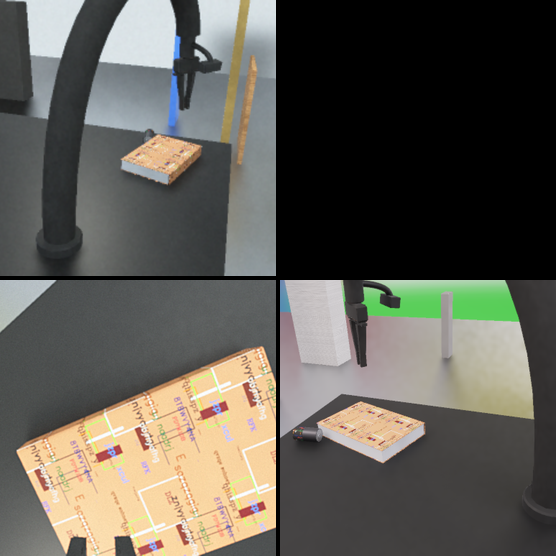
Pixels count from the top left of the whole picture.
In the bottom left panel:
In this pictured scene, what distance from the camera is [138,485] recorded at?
263mm

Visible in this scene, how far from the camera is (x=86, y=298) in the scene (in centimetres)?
26.5

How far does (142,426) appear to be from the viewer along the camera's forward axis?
256 millimetres

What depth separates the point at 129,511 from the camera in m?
0.27

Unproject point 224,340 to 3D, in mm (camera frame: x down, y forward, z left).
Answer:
(-69, 281, -75)

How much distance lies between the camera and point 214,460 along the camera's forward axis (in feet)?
0.87

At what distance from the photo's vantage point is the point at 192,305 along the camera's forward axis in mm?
274

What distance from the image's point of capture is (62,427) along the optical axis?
277mm

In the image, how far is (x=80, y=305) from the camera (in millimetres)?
265

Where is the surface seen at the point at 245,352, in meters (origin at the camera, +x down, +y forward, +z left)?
(-0.053, 0.260, -0.086)

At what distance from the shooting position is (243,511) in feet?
0.90

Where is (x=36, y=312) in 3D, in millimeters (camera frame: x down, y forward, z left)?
(-94, 263, 90)
